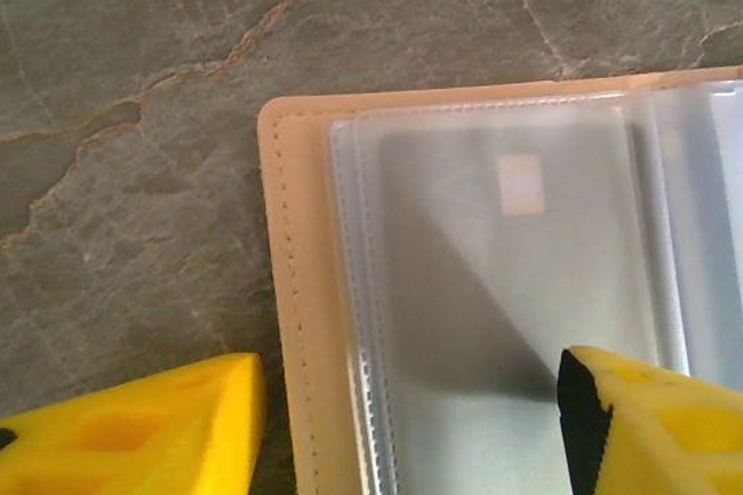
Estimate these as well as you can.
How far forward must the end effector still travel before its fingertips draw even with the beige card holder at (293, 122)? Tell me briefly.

19 millimetres.

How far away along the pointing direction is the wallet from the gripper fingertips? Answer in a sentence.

That'd be 17 millimetres.

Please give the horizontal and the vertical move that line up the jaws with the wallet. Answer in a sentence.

Move 14 millimetres to the left and 37 millimetres up to align with the wallet.

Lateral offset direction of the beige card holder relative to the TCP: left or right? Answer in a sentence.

For the beige card holder, it's left.

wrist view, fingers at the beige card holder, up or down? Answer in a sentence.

Camera frame says up.

